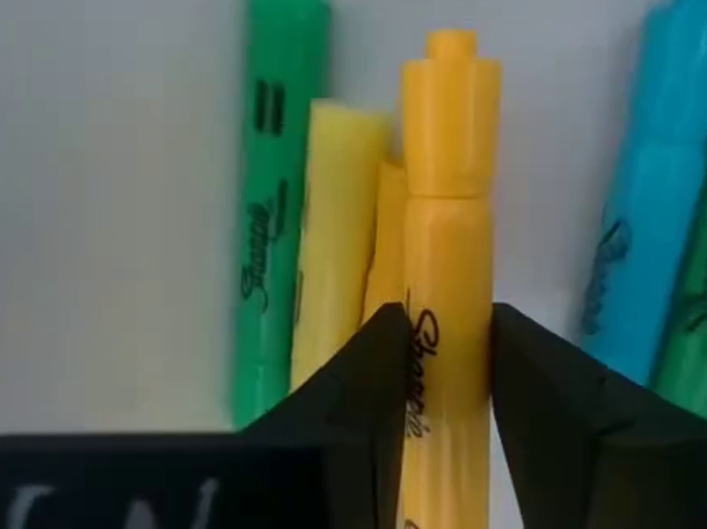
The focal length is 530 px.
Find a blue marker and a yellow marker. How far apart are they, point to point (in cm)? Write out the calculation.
Blue marker: pixel (698, 30), depth ≈ 9.8 cm
Yellow marker: pixel (451, 82), depth ≈ 8.8 cm
Gap across the image ≈ 4.9 cm
Depth gap = 9.8 − 8.8 = 1.0 cm
Straight-line distance = √(gap across the image² + depth gap²) = √(4.9² + 1.0²) = 5.0 cm
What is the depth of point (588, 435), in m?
0.061
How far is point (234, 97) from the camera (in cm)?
13.4
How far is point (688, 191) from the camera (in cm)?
10.5
